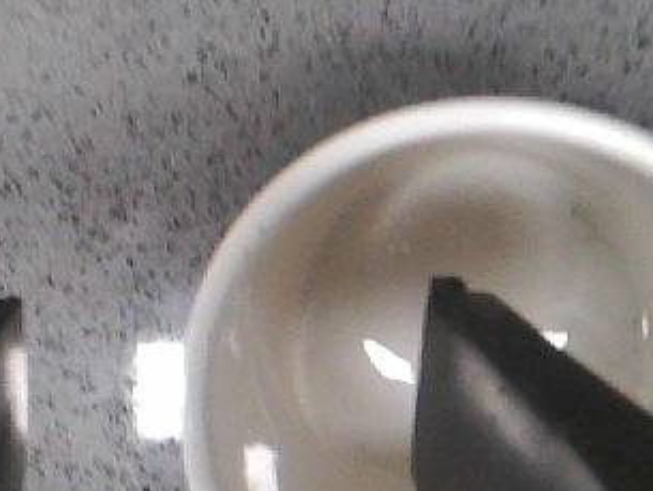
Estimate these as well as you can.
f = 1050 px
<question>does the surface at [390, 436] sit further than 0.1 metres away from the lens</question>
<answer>Yep</answer>
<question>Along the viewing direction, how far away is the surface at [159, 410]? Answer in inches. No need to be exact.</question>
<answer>10 inches</answer>
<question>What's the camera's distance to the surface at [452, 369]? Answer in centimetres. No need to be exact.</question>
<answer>11 centimetres</answer>
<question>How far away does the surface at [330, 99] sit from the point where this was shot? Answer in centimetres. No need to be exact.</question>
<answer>25 centimetres</answer>
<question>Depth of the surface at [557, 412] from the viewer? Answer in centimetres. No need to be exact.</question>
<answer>9 centimetres</answer>
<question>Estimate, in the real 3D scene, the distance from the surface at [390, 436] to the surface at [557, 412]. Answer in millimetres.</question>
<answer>154 millimetres</answer>
